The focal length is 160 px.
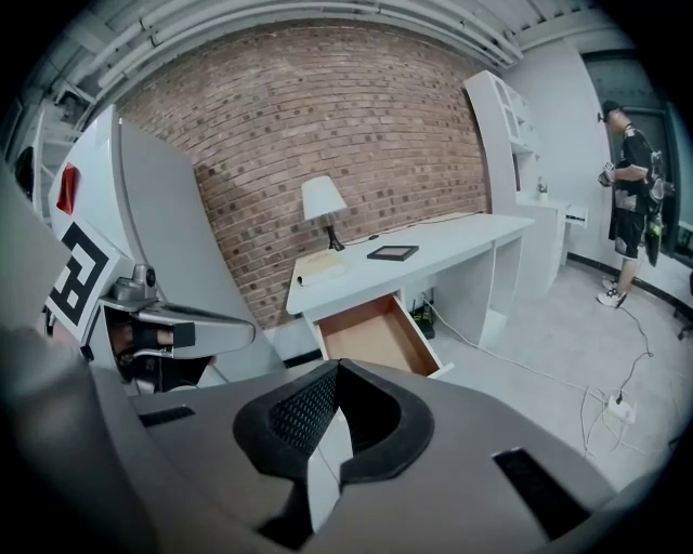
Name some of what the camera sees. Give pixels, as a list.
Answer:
- brick wall (324, 118)

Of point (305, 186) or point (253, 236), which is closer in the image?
point (305, 186)

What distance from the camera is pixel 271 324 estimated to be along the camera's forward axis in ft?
3.379

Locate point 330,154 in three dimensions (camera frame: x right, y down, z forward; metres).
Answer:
(-0.084, -0.697, 0.800)

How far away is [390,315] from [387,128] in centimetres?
111.5

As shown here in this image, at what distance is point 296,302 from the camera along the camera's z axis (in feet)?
1.430

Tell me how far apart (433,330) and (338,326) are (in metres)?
0.805

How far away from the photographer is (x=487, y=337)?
840mm

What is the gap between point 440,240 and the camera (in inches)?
22.90

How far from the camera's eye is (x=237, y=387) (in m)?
0.061

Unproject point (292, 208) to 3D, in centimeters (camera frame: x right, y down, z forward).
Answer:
(-29.2, -38.4, 84.9)

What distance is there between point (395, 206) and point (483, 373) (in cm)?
113.7

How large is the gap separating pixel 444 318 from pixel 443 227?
679mm

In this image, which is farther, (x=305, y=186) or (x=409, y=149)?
(x=409, y=149)

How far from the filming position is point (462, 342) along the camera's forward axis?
0.907 meters

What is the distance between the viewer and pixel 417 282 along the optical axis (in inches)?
42.91

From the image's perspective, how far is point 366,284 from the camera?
0.425 metres

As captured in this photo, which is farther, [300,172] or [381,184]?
[381,184]
